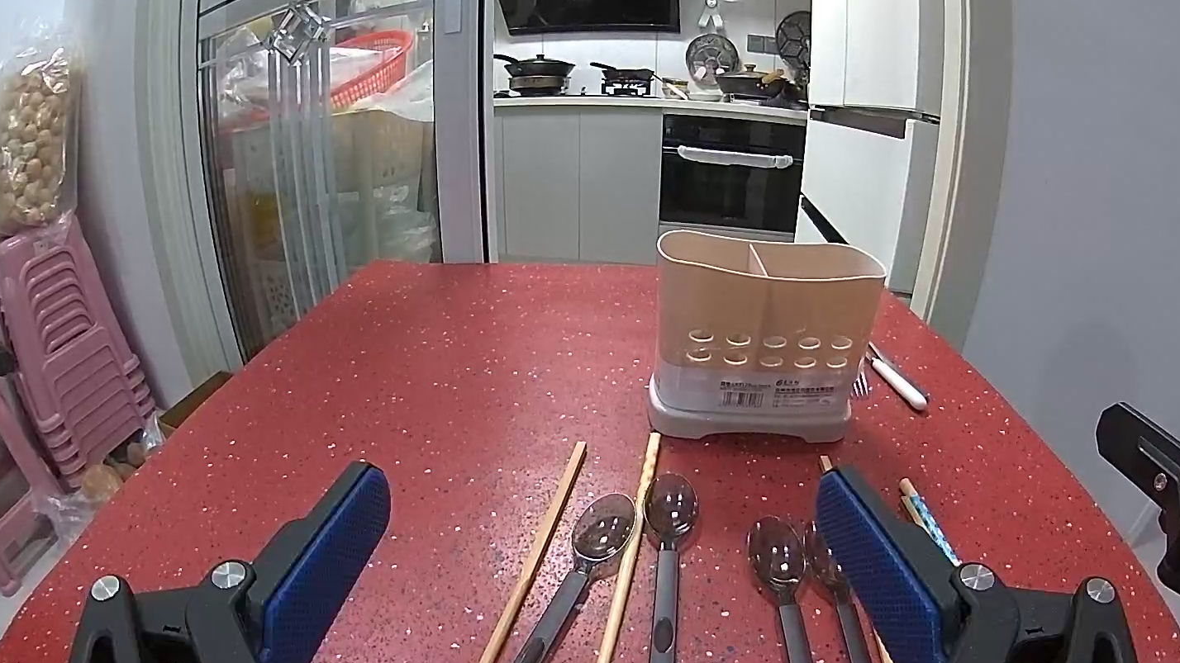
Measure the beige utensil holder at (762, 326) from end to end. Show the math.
Physical size ≈ 14.0 cm
Edges: (755, 431), (773, 242)
Size in the image = √((773 − 755)² + (431 − 242)²) = 190 px
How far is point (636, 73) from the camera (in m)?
2.098
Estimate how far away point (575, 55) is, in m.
2.358
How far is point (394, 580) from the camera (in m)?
0.237
